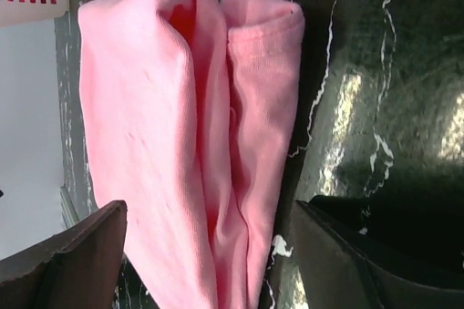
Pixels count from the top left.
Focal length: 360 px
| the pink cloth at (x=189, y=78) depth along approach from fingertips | 3.6 centimeters |
